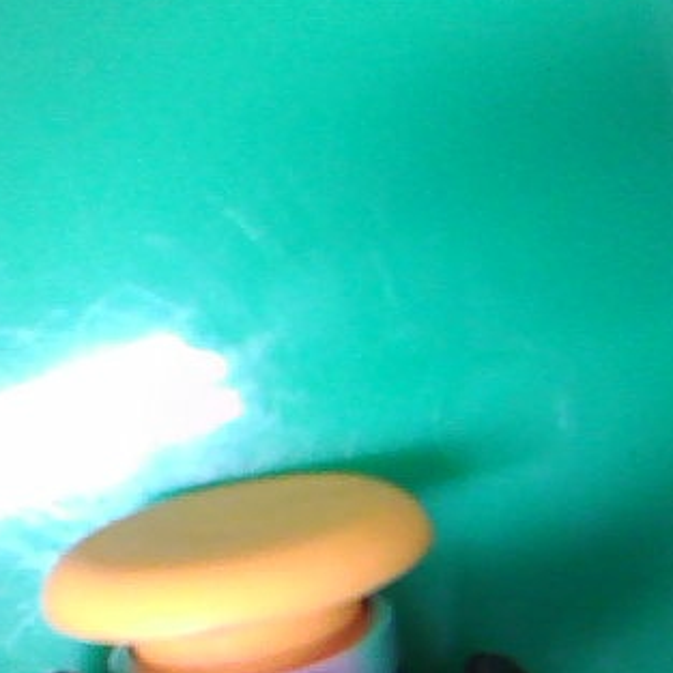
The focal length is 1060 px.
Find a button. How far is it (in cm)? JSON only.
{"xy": [244, 562], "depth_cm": 9.7}
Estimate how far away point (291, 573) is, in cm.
9.7
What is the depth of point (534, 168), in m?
0.118
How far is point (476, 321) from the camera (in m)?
0.121
